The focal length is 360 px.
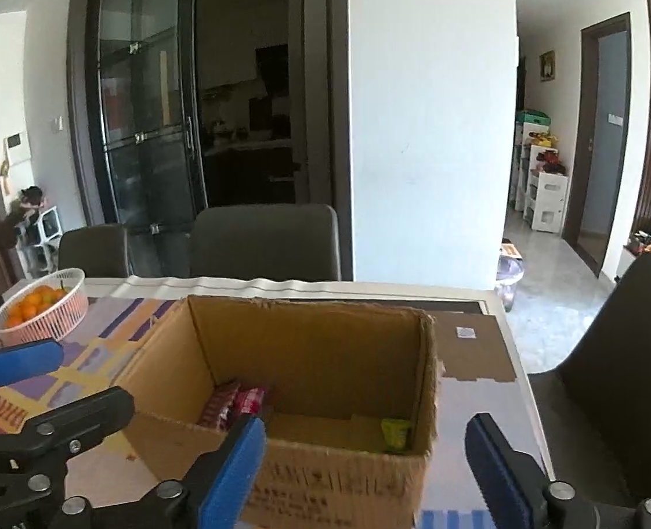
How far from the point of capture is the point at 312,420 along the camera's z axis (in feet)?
1.159

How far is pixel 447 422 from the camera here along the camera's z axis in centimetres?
34.3

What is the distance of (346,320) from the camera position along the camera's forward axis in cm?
29.5

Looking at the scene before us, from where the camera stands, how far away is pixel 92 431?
0.097 meters

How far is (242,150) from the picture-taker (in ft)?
11.239

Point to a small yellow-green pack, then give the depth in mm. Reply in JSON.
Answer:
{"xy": [396, 435], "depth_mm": 309}

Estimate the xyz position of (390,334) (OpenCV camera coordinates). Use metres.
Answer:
(0.054, 0.058, 0.291)

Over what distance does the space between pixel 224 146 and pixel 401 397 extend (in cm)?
378.5

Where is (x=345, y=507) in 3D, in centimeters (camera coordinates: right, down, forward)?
(0.9, 15.3, 19.0)

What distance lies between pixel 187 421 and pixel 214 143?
12.444 feet

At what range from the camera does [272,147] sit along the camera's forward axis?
3.360 meters

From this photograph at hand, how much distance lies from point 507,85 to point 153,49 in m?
1.557

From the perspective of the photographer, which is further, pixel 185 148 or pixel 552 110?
pixel 552 110

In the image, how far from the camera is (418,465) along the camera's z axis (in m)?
0.155

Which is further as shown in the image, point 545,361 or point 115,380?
point 545,361

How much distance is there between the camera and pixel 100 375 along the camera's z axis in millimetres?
452

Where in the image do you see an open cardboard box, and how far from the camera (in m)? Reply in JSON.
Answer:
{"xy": [337, 490], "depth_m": 0.179}

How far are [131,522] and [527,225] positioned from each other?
3791 mm

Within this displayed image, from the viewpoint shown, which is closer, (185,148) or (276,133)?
(185,148)
